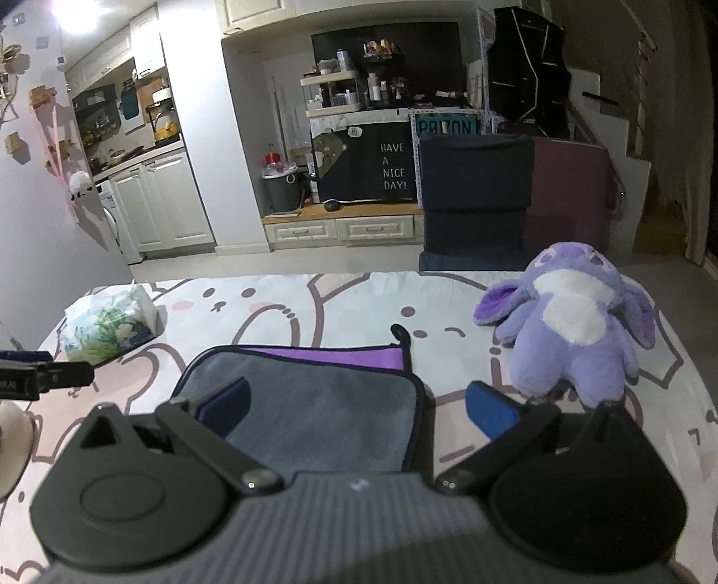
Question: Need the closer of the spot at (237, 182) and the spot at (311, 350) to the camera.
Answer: the spot at (311, 350)

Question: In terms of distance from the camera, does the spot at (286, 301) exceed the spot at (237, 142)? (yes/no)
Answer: no

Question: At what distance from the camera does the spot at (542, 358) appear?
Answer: 0.285 m

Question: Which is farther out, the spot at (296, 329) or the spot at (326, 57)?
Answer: the spot at (326, 57)

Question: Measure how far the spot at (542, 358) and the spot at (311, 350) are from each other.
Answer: 0.265 m

